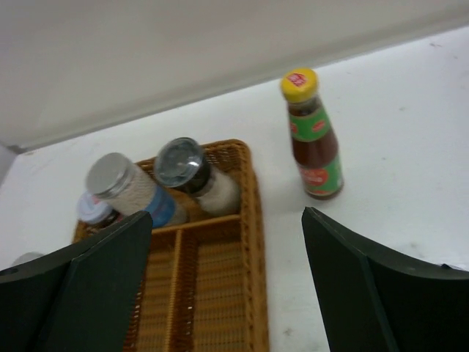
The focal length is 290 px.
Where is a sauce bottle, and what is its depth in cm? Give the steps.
Pixel: (315, 143)
Edges: (292, 140), (332, 127)
Apparent size = √((332 - 292)² + (140 - 127)²) = 42 px
Physical size ≈ 4.1 cm
Distance from the camera = focal length × physical size / apparent size = 290 × 4.1 / 42 = 28.3 cm
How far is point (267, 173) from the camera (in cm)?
44.4
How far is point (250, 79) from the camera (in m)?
0.582
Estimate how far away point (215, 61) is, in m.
0.557
